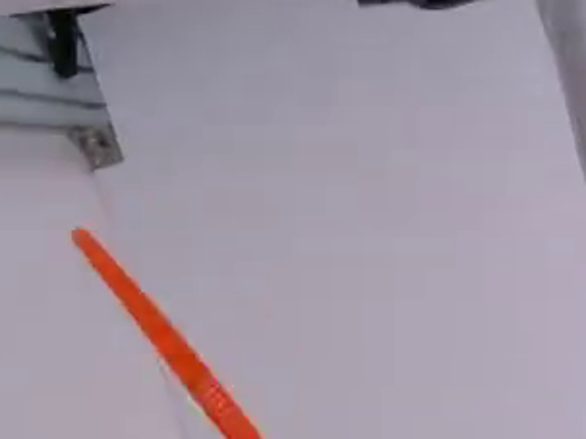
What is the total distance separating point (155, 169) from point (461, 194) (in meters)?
0.330

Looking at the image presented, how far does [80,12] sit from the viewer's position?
862 mm

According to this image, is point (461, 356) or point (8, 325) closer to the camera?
point (8, 325)

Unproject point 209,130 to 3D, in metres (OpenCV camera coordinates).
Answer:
(-0.086, -0.092, 0.840)

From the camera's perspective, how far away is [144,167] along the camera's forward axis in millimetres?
859

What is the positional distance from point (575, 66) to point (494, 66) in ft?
1.721

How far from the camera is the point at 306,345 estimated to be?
833 mm

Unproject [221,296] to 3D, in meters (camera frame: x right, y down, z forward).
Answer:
(-0.077, 0.087, 0.849)

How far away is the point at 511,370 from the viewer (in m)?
0.786

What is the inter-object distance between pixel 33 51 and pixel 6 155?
0.105 m

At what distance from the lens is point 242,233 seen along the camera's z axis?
83.9 cm

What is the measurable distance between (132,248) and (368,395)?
1.006ft

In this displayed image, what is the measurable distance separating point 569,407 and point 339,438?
257 millimetres

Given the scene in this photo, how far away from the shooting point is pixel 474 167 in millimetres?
778

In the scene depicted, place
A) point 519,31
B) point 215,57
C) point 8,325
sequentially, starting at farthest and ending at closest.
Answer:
point 215,57 → point 519,31 → point 8,325

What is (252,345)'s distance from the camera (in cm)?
84.6

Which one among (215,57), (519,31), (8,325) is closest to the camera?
(8,325)

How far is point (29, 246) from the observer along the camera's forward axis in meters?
0.713

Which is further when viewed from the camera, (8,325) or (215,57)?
(215,57)

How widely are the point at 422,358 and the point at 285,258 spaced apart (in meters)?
0.185

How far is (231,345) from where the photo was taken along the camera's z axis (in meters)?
0.851

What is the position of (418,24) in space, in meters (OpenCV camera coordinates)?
(0.129, -0.196, 0.781)
